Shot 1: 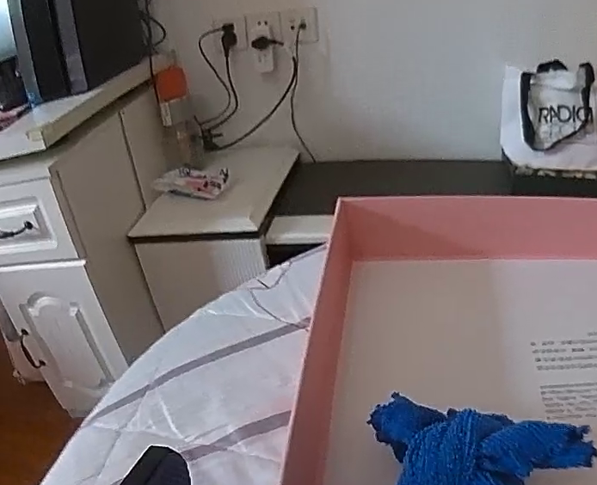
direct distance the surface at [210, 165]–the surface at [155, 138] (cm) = 15.4
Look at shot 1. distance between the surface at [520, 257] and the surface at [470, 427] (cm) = 23.2
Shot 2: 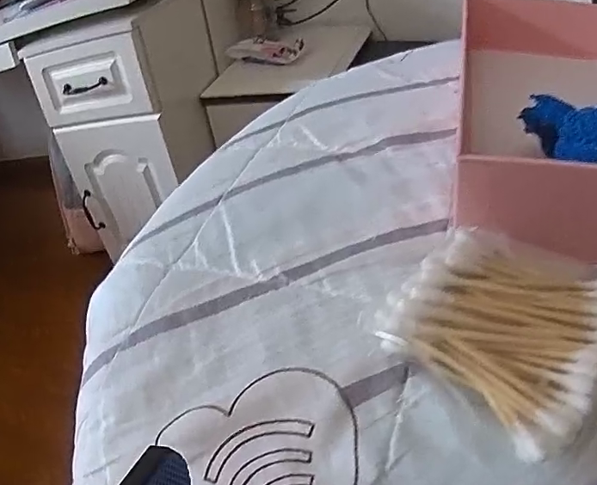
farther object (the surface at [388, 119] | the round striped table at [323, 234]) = surface at [388, 119]
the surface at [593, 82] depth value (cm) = 38.5
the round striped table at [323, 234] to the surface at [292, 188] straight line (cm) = 4.8
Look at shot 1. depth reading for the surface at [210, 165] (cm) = 130.7
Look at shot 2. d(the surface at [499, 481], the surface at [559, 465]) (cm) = 2.4
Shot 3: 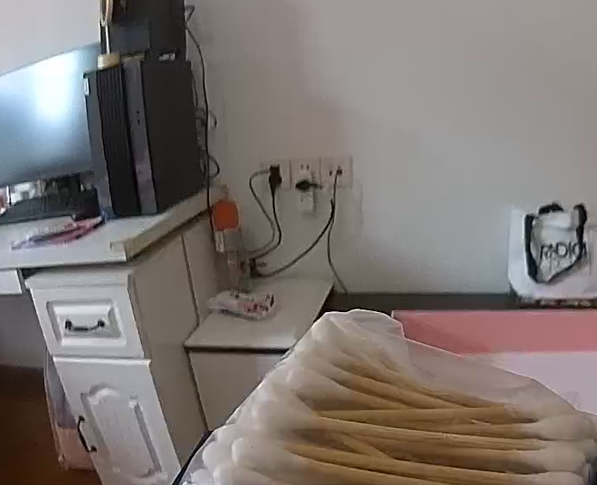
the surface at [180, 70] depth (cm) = 134.7
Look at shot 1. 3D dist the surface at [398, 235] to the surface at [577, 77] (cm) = 87.4
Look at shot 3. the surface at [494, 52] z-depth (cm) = 129.3
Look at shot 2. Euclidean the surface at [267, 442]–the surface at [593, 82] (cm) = 37.9
